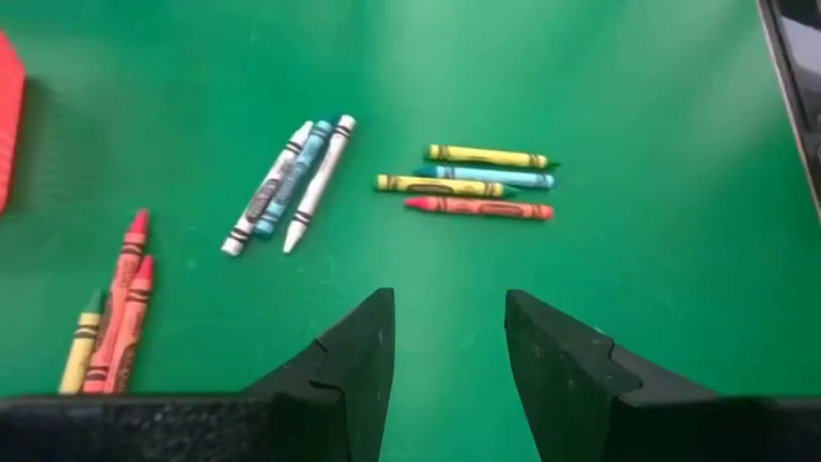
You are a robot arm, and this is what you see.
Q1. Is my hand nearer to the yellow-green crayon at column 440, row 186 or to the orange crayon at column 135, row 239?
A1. The yellow-green crayon.

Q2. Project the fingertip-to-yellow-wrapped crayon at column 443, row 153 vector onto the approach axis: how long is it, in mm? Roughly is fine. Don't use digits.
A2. One hundred sixty-seven millimetres.

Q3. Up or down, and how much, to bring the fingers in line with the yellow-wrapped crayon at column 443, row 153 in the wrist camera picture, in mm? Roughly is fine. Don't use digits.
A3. Up fourteen millimetres.

